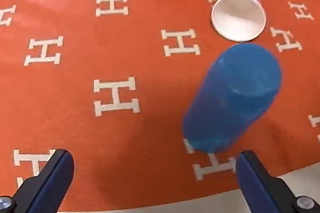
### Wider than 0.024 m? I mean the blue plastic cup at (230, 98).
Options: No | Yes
Yes

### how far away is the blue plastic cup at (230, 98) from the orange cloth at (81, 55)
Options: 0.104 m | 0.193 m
0.193 m

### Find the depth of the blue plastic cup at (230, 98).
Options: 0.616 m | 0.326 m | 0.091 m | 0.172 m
0.172 m

